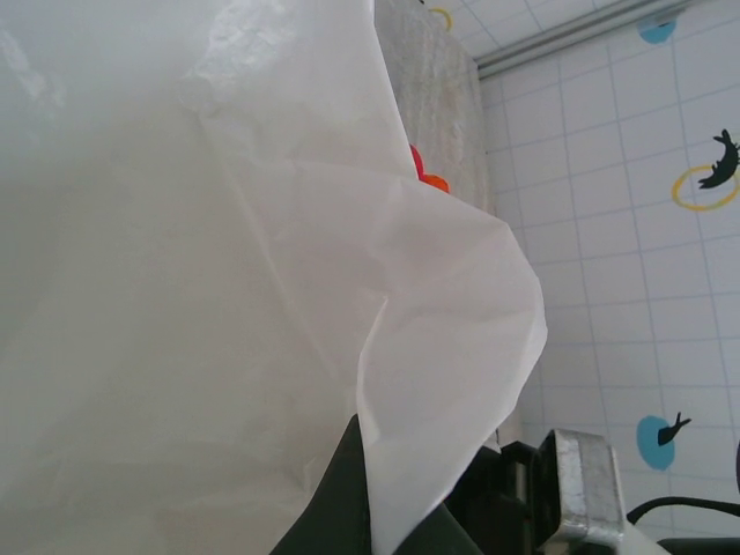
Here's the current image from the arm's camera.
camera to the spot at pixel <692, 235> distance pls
~26.2 in
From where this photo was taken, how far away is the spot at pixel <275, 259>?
~11.0 in
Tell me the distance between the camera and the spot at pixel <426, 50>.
~23.5 in
